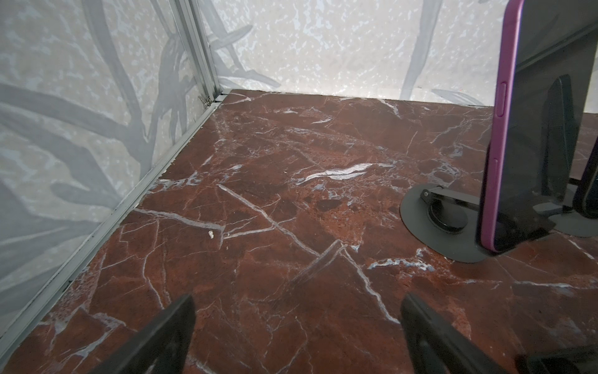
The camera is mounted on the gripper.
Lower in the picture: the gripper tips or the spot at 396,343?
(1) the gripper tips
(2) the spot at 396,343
(2) the spot at 396,343
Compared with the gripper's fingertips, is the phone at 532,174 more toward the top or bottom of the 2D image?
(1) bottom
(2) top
(2) top
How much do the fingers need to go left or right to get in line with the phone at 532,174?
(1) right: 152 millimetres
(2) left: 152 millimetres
(1) right: 152 millimetres
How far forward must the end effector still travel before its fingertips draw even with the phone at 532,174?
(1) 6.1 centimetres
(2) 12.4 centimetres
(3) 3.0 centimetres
(1) 6.1 centimetres
